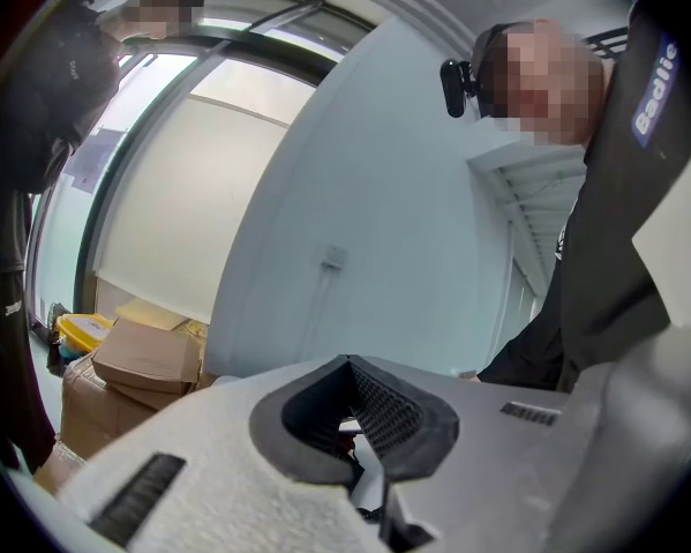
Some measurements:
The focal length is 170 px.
For pixel (327, 247) versus pixel (497, 191), closer to the camera is pixel (327, 247).
For pixel (457, 301) versus pixel (223, 368), closer to the camera is pixel (223, 368).
For pixel (267, 361) versus pixel (475, 189), closer to the camera is pixel (267, 361).
As the crow flies, pixel (457, 301) to pixel (497, 191) is 1106mm.
The distance from the camera to pixel (483, 151) is 871mm.
